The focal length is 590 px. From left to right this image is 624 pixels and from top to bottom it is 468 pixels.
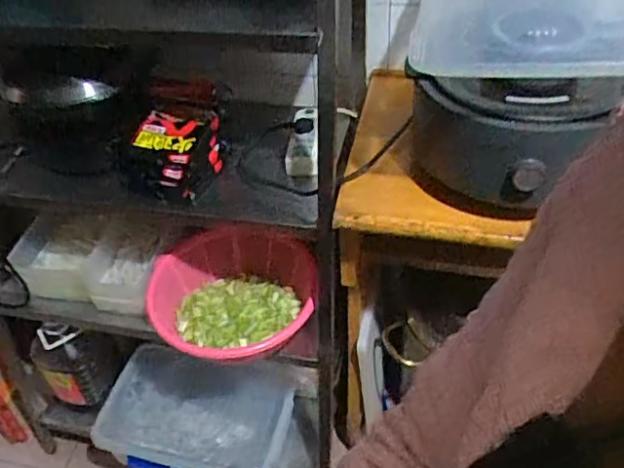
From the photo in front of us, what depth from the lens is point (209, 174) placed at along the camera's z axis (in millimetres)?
1053

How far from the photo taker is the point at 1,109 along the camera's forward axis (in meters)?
1.074

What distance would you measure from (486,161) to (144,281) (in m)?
0.818

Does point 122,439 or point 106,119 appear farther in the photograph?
point 122,439

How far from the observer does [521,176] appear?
0.779 m

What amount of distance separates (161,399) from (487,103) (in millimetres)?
1060

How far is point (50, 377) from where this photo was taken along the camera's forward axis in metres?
1.479

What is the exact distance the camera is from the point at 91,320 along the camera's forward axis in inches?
51.52

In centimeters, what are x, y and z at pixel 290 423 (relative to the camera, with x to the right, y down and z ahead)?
(-5.6, 47.4, 146.3)

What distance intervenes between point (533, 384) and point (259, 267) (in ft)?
3.667

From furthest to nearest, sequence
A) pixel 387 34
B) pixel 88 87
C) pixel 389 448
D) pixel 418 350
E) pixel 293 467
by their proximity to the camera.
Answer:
pixel 293 467
pixel 418 350
pixel 387 34
pixel 88 87
pixel 389 448

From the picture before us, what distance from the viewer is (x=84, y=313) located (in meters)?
1.301

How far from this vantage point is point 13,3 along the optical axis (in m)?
0.838

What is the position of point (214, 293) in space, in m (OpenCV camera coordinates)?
(-0.214, 0.131, 1.266)

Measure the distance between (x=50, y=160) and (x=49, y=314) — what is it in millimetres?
365

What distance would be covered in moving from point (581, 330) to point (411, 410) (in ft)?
0.643

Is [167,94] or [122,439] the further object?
[122,439]

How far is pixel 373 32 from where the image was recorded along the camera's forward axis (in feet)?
3.746

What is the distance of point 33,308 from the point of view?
129.8 cm

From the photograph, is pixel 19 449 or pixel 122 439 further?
pixel 19 449

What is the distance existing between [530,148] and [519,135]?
0.074ft

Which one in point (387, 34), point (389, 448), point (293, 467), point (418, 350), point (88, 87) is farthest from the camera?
point (293, 467)

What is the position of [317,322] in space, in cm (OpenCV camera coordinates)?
(1.0, 17.2, 114.0)
